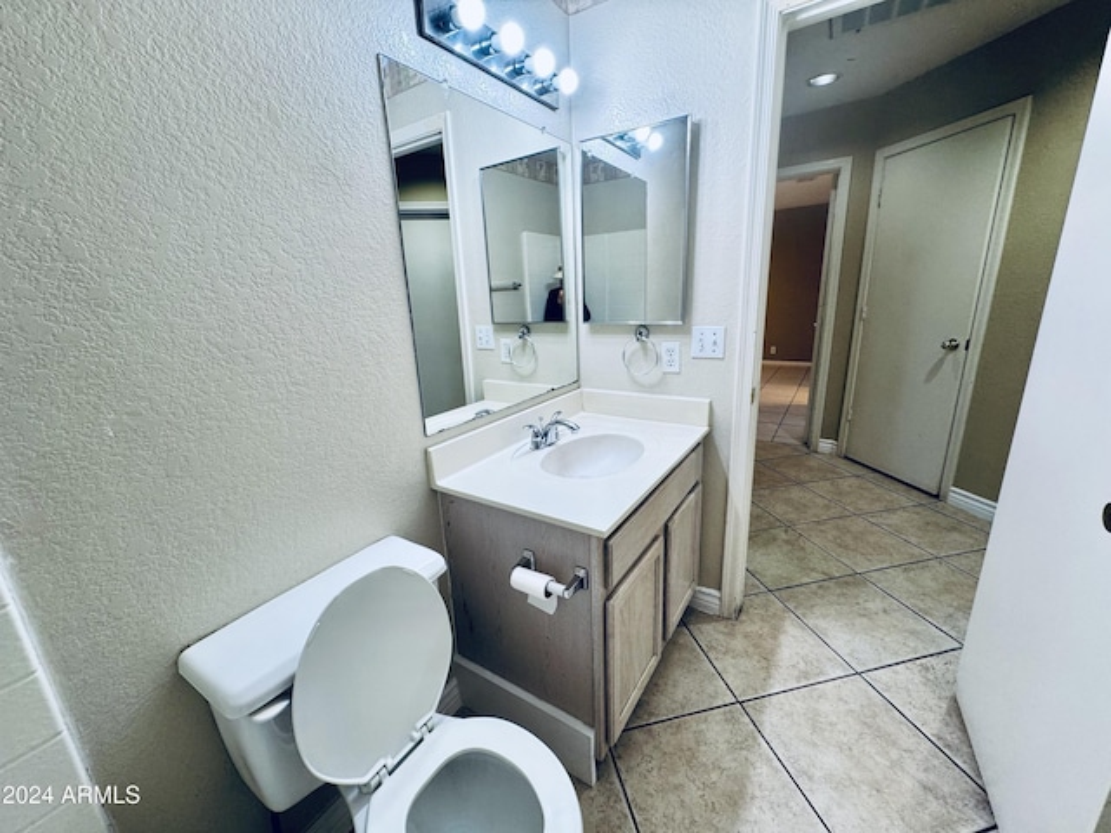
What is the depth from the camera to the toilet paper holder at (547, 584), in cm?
103.7
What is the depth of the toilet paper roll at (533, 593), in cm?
102.6
